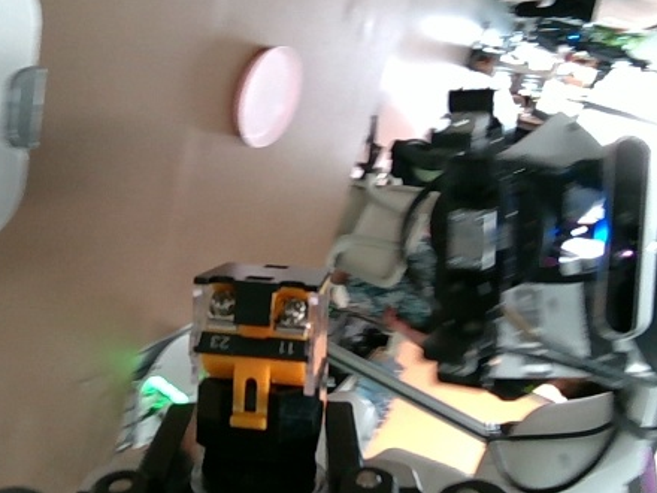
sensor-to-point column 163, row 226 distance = 92.0 centimeters
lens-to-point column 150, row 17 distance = 71.0 centimeters
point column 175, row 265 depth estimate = 99.7 centimeters
